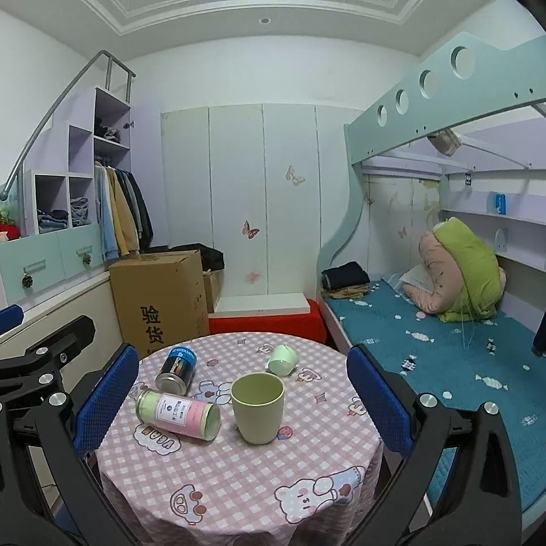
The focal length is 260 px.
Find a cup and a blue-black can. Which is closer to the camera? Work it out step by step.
Cup: at (258, 395), depth ≈ 38.4 cm
Blue-black can: at (174, 380), depth ≈ 45.8 cm
Comparison: 38.4 < 45.8
Closer to the camera: cup
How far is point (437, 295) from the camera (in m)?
1.181
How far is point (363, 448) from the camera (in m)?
0.302
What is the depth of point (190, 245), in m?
1.906
